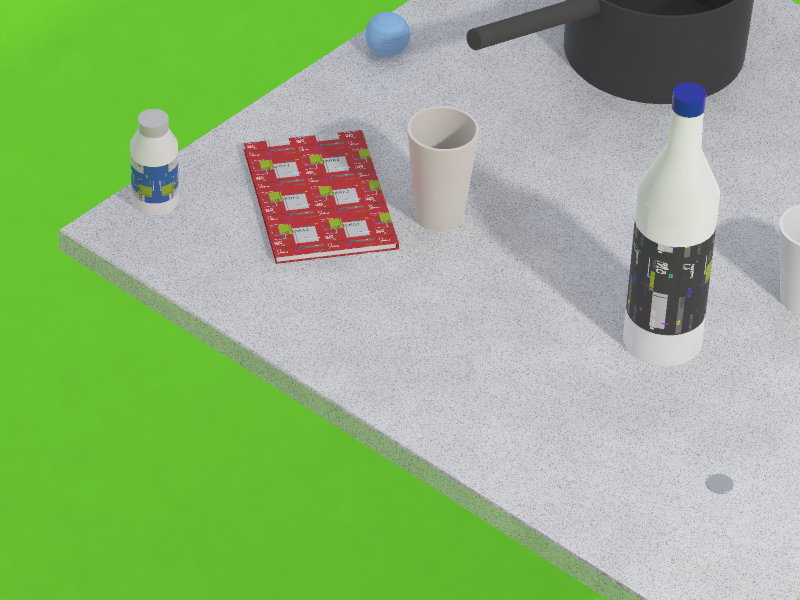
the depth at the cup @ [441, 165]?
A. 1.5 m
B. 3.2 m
B. 3.2 m

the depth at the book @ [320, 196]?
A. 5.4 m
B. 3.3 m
B. 3.3 m

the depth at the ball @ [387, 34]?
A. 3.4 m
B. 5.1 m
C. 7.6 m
A. 3.4 m

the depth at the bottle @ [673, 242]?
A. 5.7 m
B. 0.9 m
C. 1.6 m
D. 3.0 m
D. 3.0 m

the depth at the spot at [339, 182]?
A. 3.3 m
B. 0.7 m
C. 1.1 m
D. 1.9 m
A. 3.3 m

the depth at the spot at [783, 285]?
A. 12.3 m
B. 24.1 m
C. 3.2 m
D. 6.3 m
C. 3.2 m

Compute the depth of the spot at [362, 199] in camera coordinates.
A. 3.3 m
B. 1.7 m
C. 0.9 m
A. 3.3 m

